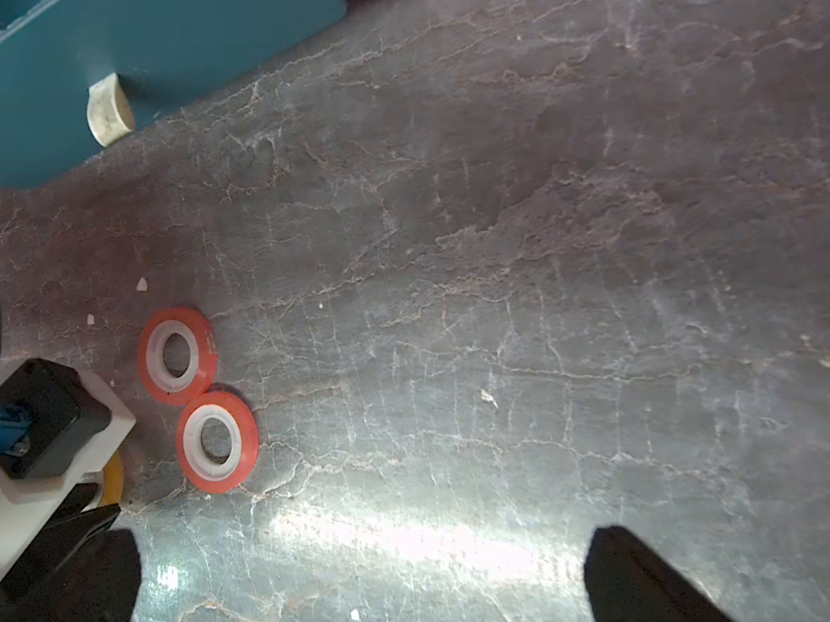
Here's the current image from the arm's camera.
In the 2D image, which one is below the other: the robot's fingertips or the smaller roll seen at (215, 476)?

The robot's fingertips

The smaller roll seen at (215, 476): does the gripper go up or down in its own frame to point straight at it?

Down

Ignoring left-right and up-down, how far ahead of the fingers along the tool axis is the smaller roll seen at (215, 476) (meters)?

~0.139 meters

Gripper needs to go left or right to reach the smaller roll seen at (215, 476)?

Left

